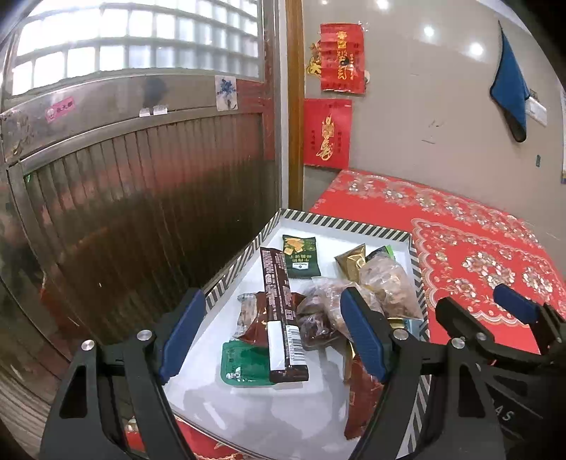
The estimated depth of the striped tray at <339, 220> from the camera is 33 centimetres.
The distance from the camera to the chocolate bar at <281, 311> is 16 centimetres.
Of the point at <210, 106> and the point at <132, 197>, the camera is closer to the point at <132, 197>.
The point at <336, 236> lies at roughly 35 centimetres from the camera.
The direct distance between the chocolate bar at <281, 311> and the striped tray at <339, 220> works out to 21 centimetres.
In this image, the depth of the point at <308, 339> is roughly 18 centimetres.
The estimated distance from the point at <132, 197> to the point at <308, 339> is 33 centimetres.
